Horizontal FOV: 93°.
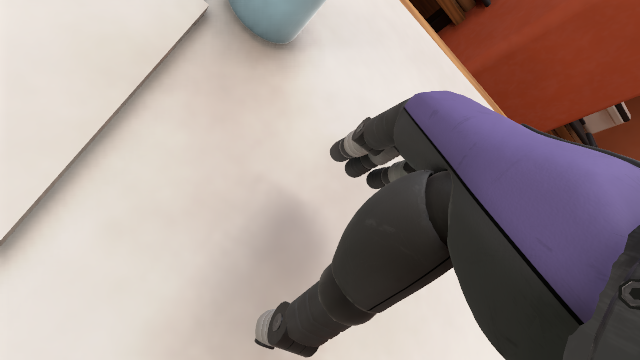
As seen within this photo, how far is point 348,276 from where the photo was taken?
9.3cm

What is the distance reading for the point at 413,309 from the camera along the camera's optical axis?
287 millimetres

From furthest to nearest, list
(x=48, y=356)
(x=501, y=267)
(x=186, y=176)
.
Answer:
1. (x=186, y=176)
2. (x=48, y=356)
3. (x=501, y=267)

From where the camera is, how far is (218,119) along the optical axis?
0.224 meters

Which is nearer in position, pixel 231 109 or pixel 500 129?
pixel 500 129

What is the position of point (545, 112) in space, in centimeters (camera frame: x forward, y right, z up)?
(114.7, 84.2, 25.2)

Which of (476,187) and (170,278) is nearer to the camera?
(476,187)

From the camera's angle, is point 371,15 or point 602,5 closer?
point 371,15

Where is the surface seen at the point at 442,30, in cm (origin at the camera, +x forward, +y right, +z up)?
(135.6, 54.0, 65.9)

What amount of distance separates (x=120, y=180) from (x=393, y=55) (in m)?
0.397

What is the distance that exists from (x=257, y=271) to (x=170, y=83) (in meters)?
0.140

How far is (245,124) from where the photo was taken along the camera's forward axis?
23.8 cm

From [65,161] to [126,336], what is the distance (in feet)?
0.298

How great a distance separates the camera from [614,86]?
1017 mm

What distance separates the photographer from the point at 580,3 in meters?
0.862

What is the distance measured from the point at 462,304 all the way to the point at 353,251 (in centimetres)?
31.3

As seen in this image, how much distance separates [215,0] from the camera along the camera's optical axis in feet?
0.862

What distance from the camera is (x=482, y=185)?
0.066 metres

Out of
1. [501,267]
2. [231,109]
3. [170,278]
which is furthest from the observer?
[231,109]

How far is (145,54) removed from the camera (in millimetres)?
197

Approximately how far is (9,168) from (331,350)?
0.209 m

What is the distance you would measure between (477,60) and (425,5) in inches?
69.22

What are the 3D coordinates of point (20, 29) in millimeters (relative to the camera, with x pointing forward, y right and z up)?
(158, -154, 78)
